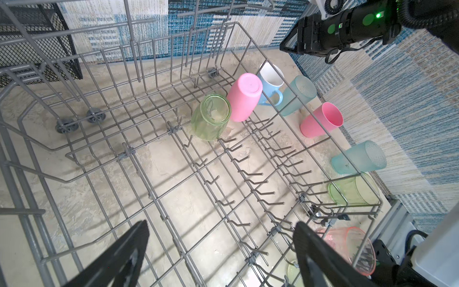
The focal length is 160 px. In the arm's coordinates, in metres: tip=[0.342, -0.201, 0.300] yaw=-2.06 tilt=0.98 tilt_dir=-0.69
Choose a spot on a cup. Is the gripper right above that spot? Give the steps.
Cup: pixel (244, 93)
Spot straight below the gripper: (179, 231)
Error right in the image ≈ 0.097 m
Error up in the image ≈ 0.242 m
Image right, in the arm's axes = (cos(yaw), sin(yaw)) = (cos(-2.06), sin(-2.06)) = (-0.470, -0.883)
Image up, in the arm's axes = (-sin(yaw), cos(yaw)) = (0.883, -0.470)
Move = error right × image right + error up × image up = 0.097 × (-0.470, -0.883) + 0.242 × (0.883, -0.470) = (0.168, -0.199) m
Target = tip + move = (0.342, -0.201) + (0.168, -0.199) = (0.510, -0.400) m
Distance to move = √(0.168² + (-0.199)²) = 0.260 m
Lined up (within 0.02 m)? 0.260 ≥ 0.02, so no
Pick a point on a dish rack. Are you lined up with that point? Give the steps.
Dish rack: pixel (113, 116)
Spot straight below the gripper: (179, 231)
Error right in the image ≈ -0.174 m
Error up in the image ≈ 0.221 m
Image right, in the arm's axes = (cos(yaw), sin(yaw)) = (cos(-2.06), sin(-2.06)) = (-0.470, -0.883)
Image up, in the arm's axes = (-sin(yaw), cos(yaw)) = (0.883, -0.470)
Move = error right × image right + error up × image up = -0.174 × (-0.470, -0.883) + 0.221 × (0.883, -0.470) = (0.277, 0.050) m
Target = tip + move = (0.342, -0.201) + (0.277, 0.050) = (0.619, -0.151) m
Distance to move = √(0.277² + 0.050²) = 0.281 m
Lined up (within 0.02 m)? 0.281 ≥ 0.02, so no
